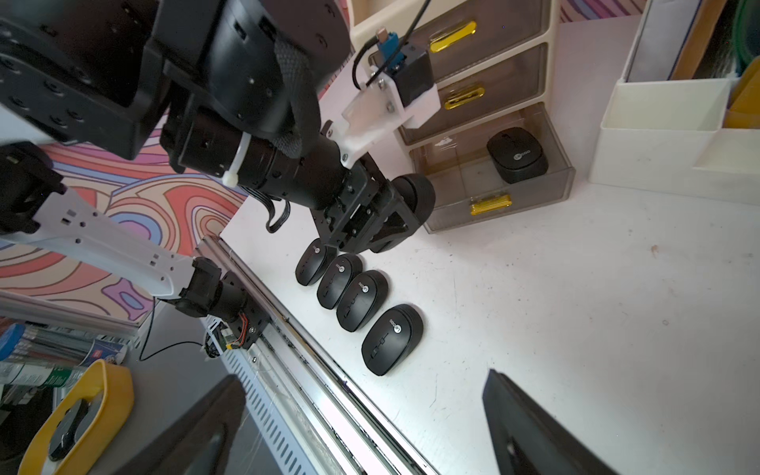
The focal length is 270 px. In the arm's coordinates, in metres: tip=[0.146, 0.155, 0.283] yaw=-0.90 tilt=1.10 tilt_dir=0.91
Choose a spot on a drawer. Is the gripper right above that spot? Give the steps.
Drawer: pixel (534, 197)
Where the gripper would land: (472, 415)
Error right in the image: about 0.130 m
Error up in the image: about 0.230 m
Image right, in the arm's axes = (cos(yaw), sin(yaw)) = (cos(-0.90), sin(-0.90)) = (0.622, -0.783)
Image up, in the arm's axes = (-sin(yaw), cos(yaw)) = (0.783, 0.622)
Move = error right * image right + error up * image up = 0.130 * (0.622, -0.783) + 0.230 * (0.783, 0.622) = (0.261, 0.041) m
New position = tip + move = (0.146, 0.155) + (0.261, 0.041) = (0.407, 0.196) m
Length of the move = sqrt(0.261^2 + 0.041^2) = 0.264 m
Lined up (within 0.02 m)? 0.264 >= 0.02, so no
